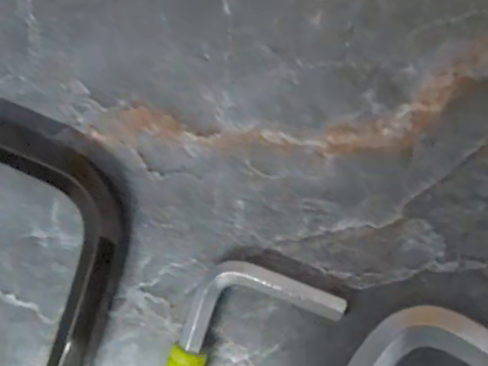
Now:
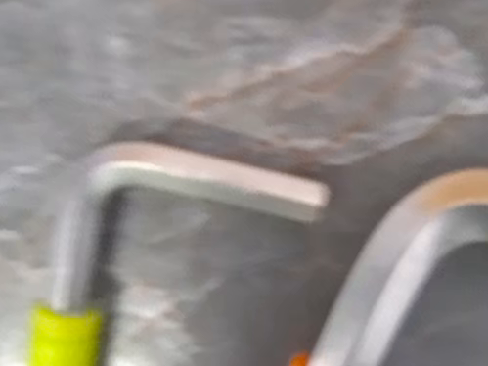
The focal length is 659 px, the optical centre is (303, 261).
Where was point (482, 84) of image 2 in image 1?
[446, 255]
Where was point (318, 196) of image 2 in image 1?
[342, 306]
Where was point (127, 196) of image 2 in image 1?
[233, 289]
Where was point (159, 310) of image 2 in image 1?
[241, 358]
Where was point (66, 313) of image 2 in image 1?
[189, 352]
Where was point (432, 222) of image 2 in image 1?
[403, 332]
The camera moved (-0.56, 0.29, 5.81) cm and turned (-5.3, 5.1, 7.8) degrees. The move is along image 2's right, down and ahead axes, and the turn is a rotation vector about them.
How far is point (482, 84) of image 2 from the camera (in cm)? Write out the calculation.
Same point in image 1: (446, 255)
Lens distortion: small, but non-square pixels can throw off triangulation
Depth ~ 8.1 cm
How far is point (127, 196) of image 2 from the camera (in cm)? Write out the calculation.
Same point in image 1: (233, 289)
Lens distortion: small
Without the rotation = (233, 289) rotated by (5.3, -5.1, -7.8) degrees = (173, 242)
Disparity in x = 173 - 127 = 46 px
Pixels from centre = 173 - 303 = -130 px
Depth = (focal length * move right - pixels from centre * move ahead) / disparity = (659 * (-0.56) - (-130) * 5.81) / 46 = (-369.04 - (-755.3)) / 46 = 386.26 / 46 = 8.4 cm
